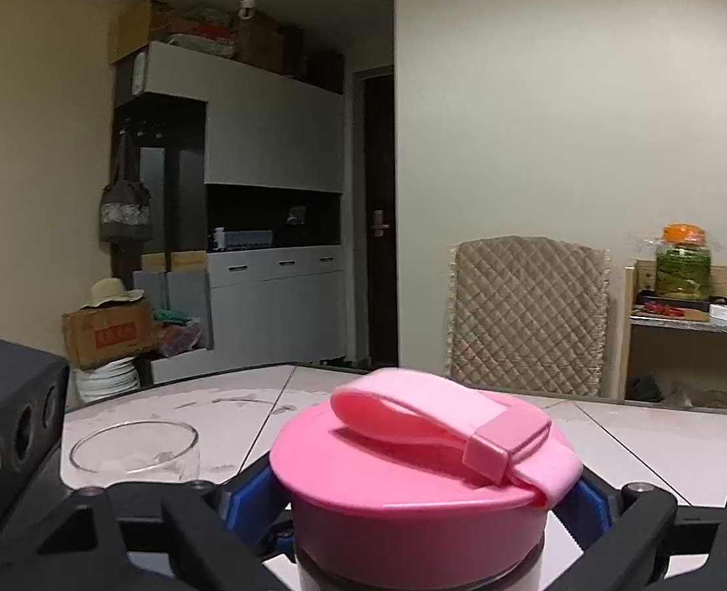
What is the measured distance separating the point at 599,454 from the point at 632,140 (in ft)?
3.343

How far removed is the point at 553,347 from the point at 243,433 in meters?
0.876

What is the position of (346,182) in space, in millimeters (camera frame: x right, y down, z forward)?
(-124, -763, 3272)

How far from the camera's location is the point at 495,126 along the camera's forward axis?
1.328 metres

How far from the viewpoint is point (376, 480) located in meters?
0.108

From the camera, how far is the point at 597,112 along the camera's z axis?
1.155m

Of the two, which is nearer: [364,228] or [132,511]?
[132,511]

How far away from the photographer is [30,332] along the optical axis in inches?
72.26

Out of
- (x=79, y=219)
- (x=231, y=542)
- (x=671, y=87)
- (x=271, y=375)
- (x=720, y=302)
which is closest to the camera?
(x=231, y=542)

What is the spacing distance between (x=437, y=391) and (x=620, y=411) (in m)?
0.482

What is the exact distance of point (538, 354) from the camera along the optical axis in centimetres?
116.6

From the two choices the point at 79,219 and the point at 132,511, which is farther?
the point at 79,219

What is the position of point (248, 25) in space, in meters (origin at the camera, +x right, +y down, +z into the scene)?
(-0.650, -1.462, 2.330)

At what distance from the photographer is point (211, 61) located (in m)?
2.243

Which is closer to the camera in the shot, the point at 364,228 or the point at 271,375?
the point at 271,375

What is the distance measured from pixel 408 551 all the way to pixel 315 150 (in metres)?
3.086

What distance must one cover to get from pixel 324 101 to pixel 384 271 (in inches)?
46.98

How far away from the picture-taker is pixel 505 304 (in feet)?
3.981

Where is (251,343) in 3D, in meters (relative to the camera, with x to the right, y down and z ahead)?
(-0.608, 0.249, 2.620)

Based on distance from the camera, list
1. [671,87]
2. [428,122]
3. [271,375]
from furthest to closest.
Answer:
[428,122] > [671,87] > [271,375]

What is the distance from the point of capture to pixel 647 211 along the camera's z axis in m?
1.098

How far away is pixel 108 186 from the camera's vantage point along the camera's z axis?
2.156 m

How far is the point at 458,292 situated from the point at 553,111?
1.893ft
